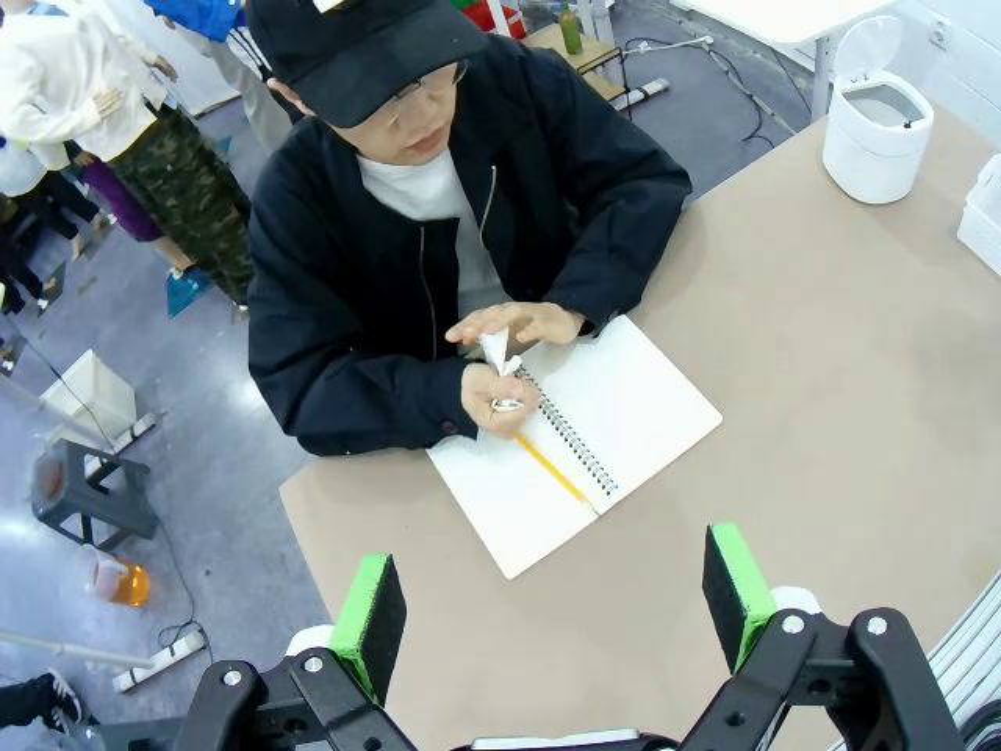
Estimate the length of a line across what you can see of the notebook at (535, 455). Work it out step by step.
True size: about 27.7 cm
Edge pixels: (464, 511), (664, 356)
Size in pixels = sqrt((664 - 464)^2 + (511 - 356)^2) = 253 px
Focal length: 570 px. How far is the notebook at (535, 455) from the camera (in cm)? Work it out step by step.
Depth = focal length * true size / size in pixels = 570 * 27.7 / 253 = 62.4 cm
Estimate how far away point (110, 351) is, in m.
2.32
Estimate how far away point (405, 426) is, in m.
0.59
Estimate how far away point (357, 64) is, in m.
0.35
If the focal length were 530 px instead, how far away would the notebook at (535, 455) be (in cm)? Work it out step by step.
Depth = focal length * true size / size in pixels = 530 * 27.7 / 253 = 58.0 cm
